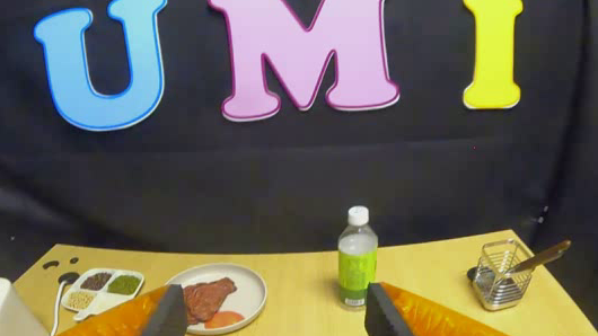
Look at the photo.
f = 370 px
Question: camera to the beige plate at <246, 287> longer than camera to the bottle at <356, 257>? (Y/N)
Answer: Y

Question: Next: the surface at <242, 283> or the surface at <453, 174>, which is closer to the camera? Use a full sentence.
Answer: Of the surface at <242, 283> and the surface at <453, 174>, the one in front from the camera's view is the surface at <242, 283>.

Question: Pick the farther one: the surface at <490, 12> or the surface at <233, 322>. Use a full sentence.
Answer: Of the surface at <490, 12> and the surface at <233, 322>, the one farther from the camera is the surface at <490, 12>.

